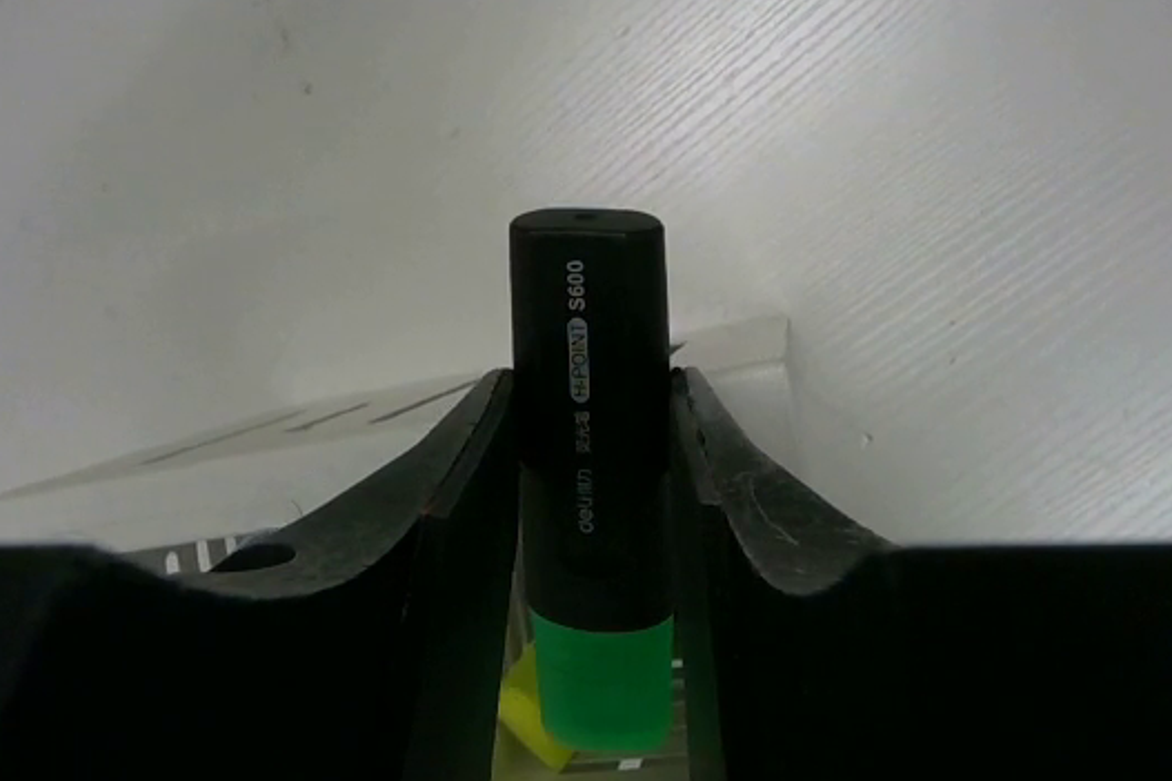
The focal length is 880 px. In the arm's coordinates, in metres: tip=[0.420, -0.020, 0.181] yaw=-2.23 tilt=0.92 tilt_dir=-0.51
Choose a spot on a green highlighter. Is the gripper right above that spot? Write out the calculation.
Green highlighter: pixel (586, 472)
Going straight down, the gripper lands at: (598, 389)
Gap right in the picture ≈ 0.001 m
Gap up in the picture ≈ -0.012 m
Picture right, in the arm's axes = (cos(yaw), sin(yaw)) = (cos(-2.23), sin(-2.23)) = (-0.612, -0.790)
Picture up, in the arm's axes = (-sin(yaw), cos(yaw)) = (0.790, -0.612)
Move = gap right * picture right + gap up * picture up = 0.001 * (-0.612, -0.790) + (-0.012) * (0.790, -0.612) = (-0.010, 0.007) m
Goal = tip + move = (0.420, -0.020) + (-0.010, 0.007) = (0.410, -0.013) m
Length of the move = sqrt((-0.010)^2 + 0.007^2) = 0.012 m
Lined up (within 0.02 m)? 0.012 < 0.02, so yes
